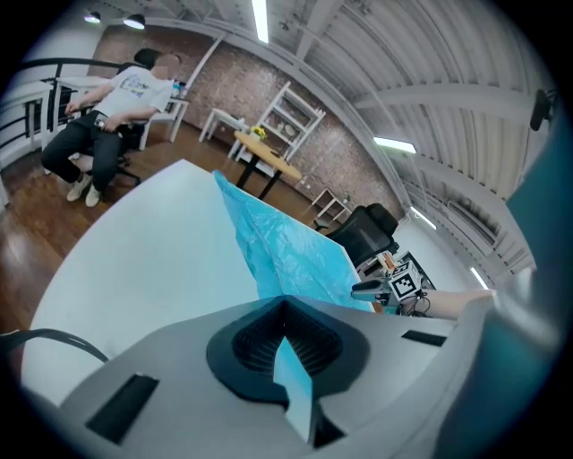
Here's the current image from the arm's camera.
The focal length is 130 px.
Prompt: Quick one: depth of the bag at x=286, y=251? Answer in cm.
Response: 36.3 cm

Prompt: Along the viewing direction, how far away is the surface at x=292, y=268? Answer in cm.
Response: 32.9 cm

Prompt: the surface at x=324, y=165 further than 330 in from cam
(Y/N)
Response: N

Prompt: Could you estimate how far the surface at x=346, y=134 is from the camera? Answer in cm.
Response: 313.0 cm

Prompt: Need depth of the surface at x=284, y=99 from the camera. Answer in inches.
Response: 99.0 in

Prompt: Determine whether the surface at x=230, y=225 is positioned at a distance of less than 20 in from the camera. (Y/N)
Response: Y

